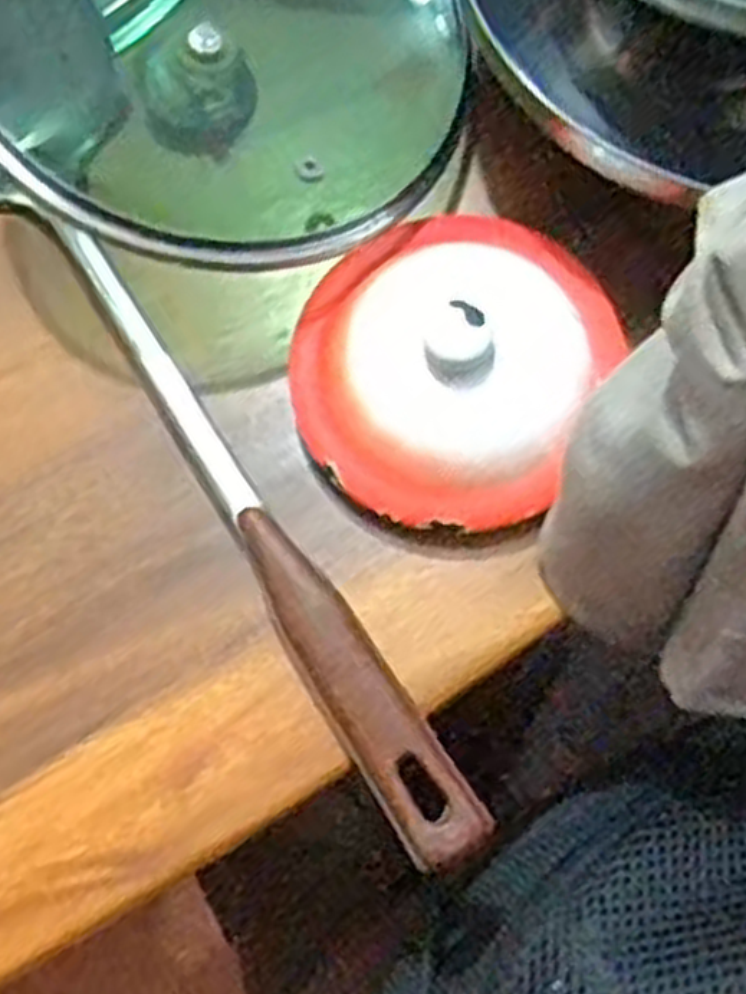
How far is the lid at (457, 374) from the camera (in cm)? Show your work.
Endpoints: (287, 361), (624, 359)
Actual span ≈ 10.5 cm
Span in the image = sqrt((624 - 287)^2 + (361 - 359)^2) = 337 px
Focal length ≈ 1150 px
Depth = focal length * actual span / span in the image = 1150 * 10.5 / 337 = 35.8 cm
